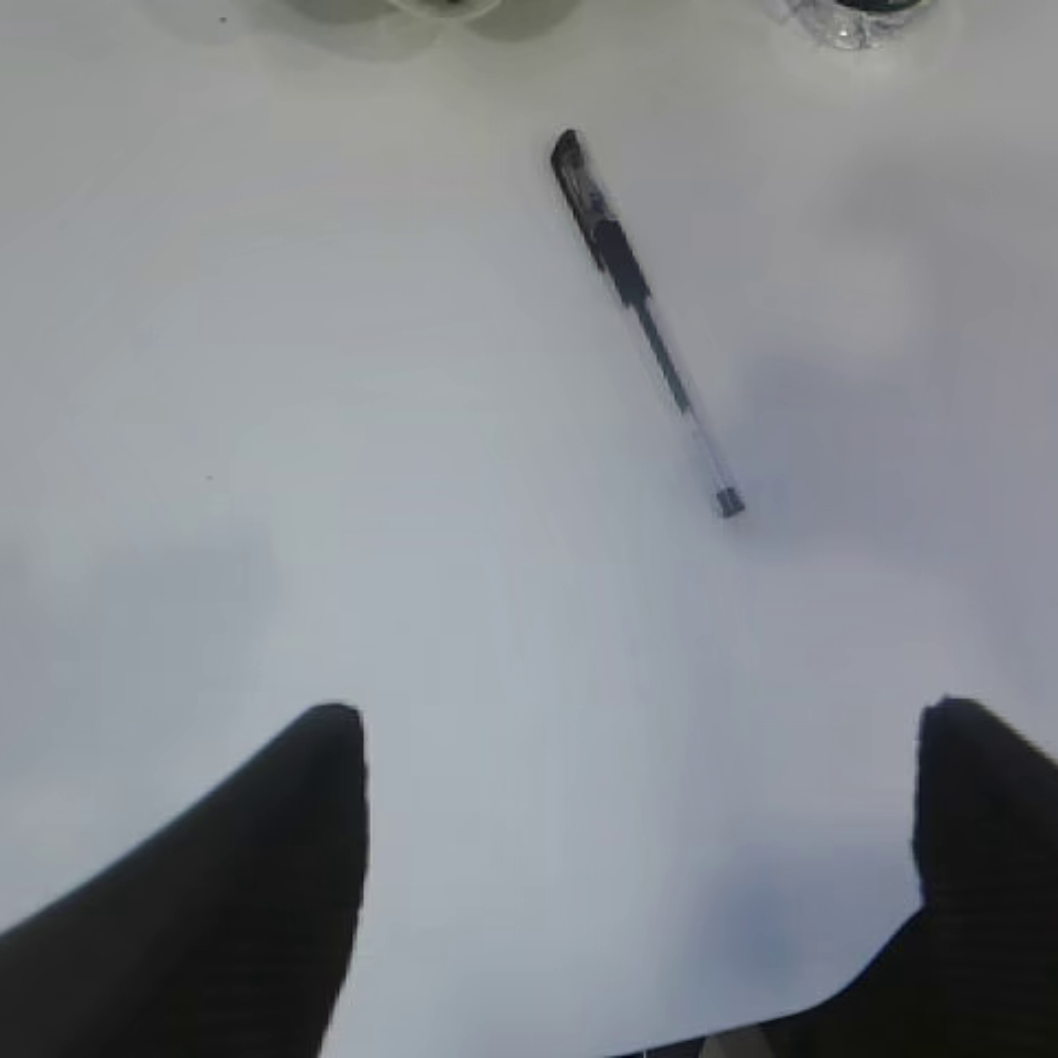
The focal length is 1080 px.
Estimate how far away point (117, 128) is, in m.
0.388
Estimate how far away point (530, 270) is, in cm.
38.5
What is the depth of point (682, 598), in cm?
36.3
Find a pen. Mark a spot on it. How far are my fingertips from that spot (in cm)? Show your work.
Where the fingertips would meet: at (643, 778), depth ≈ 12.0 cm
Pen: at (605, 236), depth ≈ 38.3 cm
Ahead = object depth − fingertip depth = 38.3 − 12.0 = 26.3 cm
Right of the fingertips ≈ -0.9 cm
Down from the fingertips ≈ -12.2 cm
Distance = √(ahead² + right² + down²) = √(26.3² + (-0.9)² + (-12.2)²) = 29.0 cm
